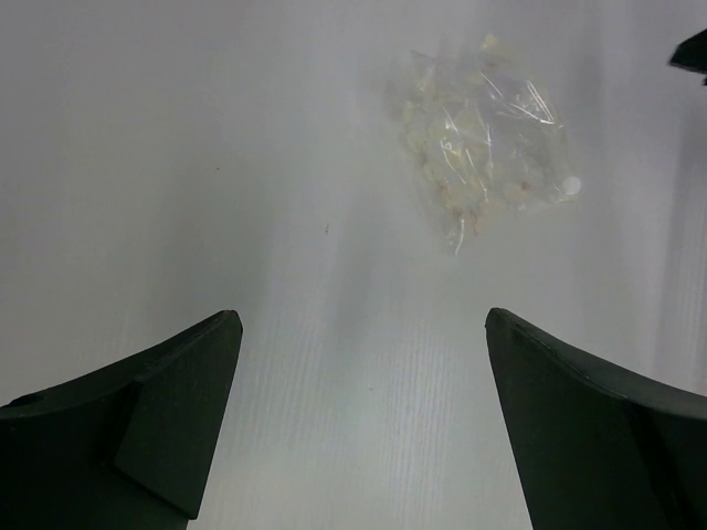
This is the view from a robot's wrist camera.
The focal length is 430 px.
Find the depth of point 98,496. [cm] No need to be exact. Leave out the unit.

7

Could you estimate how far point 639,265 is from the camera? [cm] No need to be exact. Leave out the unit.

37

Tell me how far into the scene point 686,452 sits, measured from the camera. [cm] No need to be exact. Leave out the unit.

6

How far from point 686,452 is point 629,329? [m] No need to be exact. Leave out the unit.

0.36

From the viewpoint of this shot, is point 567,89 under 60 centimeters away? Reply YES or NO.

YES

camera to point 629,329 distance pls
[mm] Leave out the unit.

361

